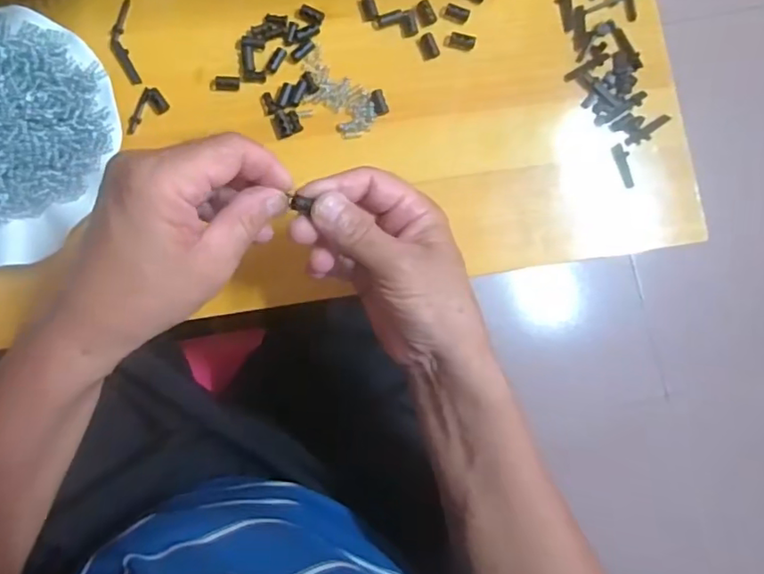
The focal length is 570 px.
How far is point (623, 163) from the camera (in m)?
0.43
